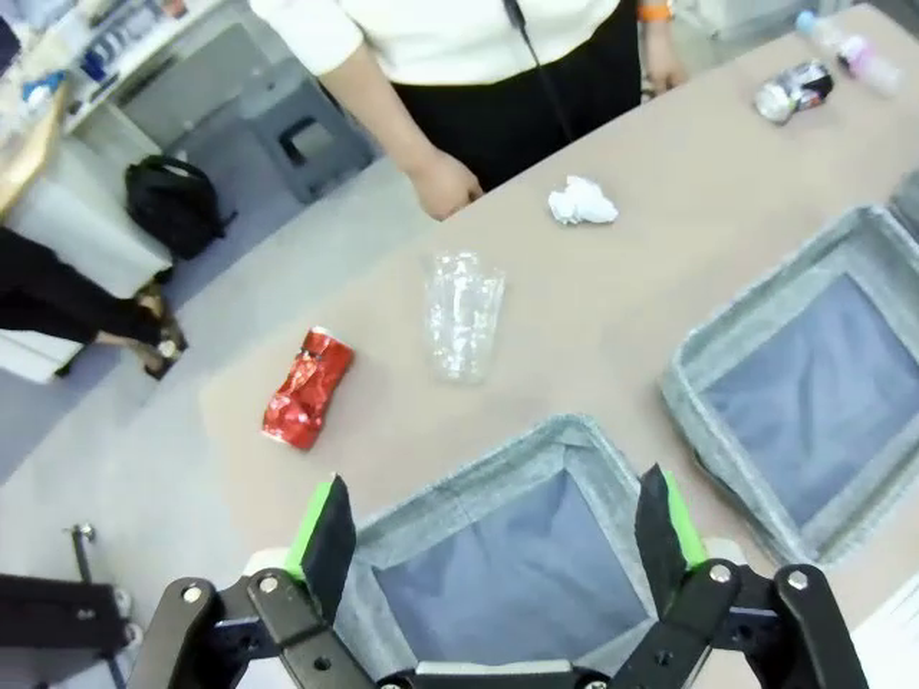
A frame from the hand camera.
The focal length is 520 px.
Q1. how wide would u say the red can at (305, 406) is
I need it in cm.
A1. 5

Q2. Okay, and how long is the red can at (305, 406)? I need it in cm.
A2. 12

